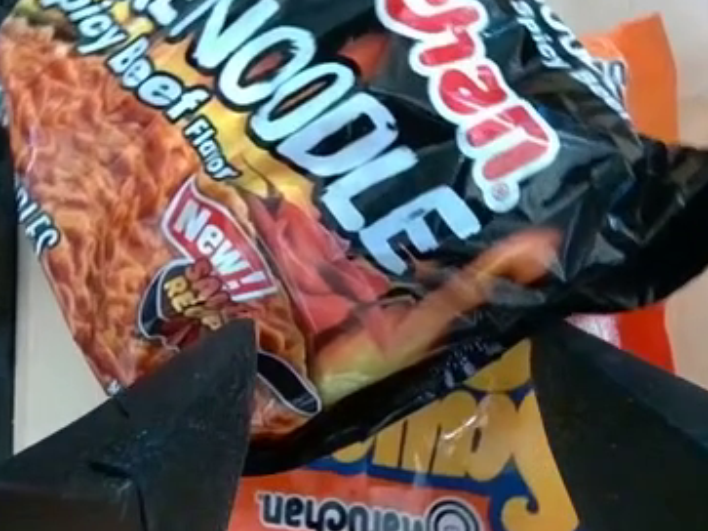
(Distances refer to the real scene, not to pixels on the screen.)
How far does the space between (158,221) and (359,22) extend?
4.8cm

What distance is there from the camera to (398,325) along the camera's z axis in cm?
9.8

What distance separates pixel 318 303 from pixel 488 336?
0.027m

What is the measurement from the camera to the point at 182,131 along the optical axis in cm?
11.1

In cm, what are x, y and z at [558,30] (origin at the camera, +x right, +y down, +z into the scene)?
(3.3, -3.8, 10.2)

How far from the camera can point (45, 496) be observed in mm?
46

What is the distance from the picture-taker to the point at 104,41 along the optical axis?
0.123 m

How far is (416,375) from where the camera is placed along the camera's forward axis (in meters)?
0.101

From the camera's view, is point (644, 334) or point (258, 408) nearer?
point (258, 408)

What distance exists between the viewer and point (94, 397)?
0.667ft

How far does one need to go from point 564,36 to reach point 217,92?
2.30 inches

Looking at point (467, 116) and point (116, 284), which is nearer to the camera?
point (467, 116)

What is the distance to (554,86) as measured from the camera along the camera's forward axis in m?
0.096

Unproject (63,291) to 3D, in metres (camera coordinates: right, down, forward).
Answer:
(-0.056, 0.005, 0.123)

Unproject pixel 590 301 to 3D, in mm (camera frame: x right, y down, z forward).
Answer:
(35, 5, 96)

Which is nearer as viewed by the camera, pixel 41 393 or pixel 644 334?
pixel 644 334

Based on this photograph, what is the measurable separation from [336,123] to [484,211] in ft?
0.089

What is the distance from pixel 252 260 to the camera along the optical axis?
0.341 ft

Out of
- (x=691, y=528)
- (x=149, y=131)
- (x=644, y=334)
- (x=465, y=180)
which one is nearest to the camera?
(x=691, y=528)

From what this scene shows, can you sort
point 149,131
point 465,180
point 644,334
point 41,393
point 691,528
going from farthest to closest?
point 41,393 > point 644,334 > point 149,131 > point 465,180 > point 691,528

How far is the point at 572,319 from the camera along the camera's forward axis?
10.8cm

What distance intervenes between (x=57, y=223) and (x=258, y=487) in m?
0.066

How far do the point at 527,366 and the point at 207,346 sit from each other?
0.193ft
